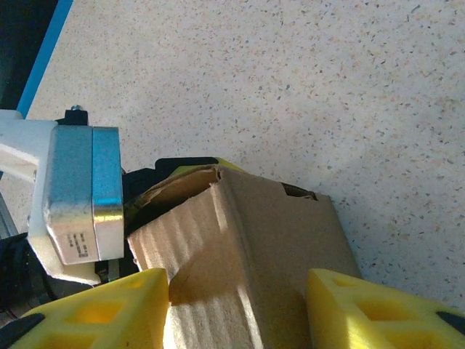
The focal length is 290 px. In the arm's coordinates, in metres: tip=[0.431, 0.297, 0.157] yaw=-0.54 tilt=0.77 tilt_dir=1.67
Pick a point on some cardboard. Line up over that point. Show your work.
Cardboard: at (236, 238)
Where the gripper would land: (237, 283)
Error right in the image ≈ 0.007 m
Error up in the image ≈ 0.016 m
Image right, in the arm's axes = (cos(yaw), sin(yaw)) = (cos(-0.54), sin(-0.54)) = (0.858, -0.514)
Image up, in the arm's axes = (-sin(yaw), cos(yaw)) = (0.514, 0.858)
Move = error right × image right + error up × image up = 0.007 × (0.858, -0.514) + 0.016 × (0.514, 0.858) = (0.014, 0.010) m
New position = tip + move = (0.431, 0.297) + (0.014, 0.010) = (0.445, 0.307) m
Distance to move = √(0.014² + 0.010²) = 0.017 m
Lined up before moving (within 0.02 m)? 0.017 < 0.02, so yes
